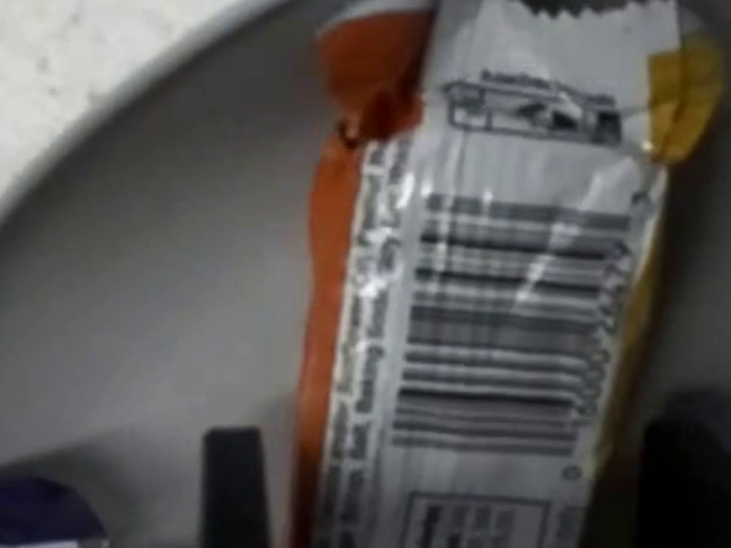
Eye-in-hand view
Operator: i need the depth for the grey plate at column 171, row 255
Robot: Approximately 0.177 metres
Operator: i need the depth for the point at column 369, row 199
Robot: Approximately 0.153 metres
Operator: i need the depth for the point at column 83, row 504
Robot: Approximately 0.182 metres
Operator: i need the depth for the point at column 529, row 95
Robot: Approximately 0.154 metres
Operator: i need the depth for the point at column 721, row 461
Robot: Approximately 0.157 metres
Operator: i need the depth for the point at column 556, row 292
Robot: Approximately 0.156 metres
